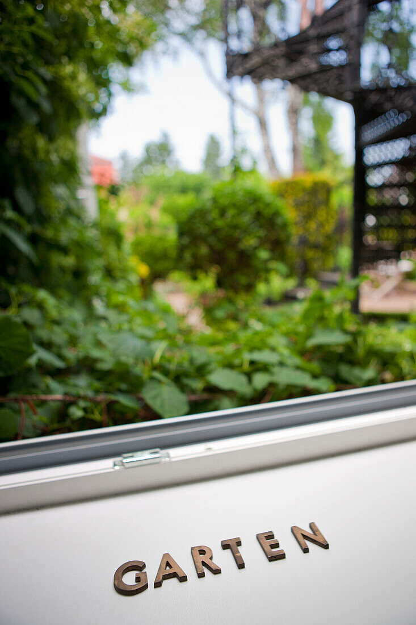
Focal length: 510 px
[INFO] est. distance the wooden letter located at 309,537 to the word garten located at 208,562: 4 in
[INFO] estimated 3D distance, the spot at pixel 213,478 to the spot at pixel 151,434: 3 in
[INFO] the word garten located at 208,562 distance from viewpoint: 21 in
[INFO] depth at the wooden letter located at 309,537: 21 in
[INFO] estimated depth of the spot at pixel 151,434: 23 in
[INFO] the spot at pixel 130,518 z-depth: 22 in
